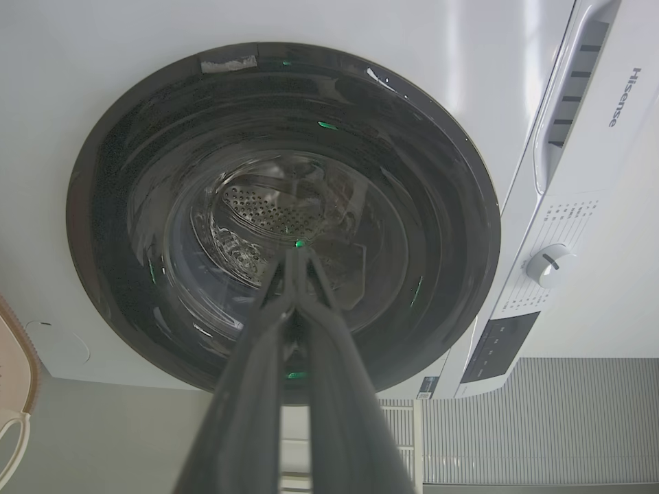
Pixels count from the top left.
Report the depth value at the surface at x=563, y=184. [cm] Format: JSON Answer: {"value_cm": 40.1}
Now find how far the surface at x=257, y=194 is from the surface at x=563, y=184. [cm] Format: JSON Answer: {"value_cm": 36.4}
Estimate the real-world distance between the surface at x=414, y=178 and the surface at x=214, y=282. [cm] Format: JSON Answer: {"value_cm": 31.8}
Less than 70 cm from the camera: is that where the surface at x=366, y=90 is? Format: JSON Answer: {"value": true}
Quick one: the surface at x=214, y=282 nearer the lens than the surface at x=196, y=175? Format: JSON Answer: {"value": false}
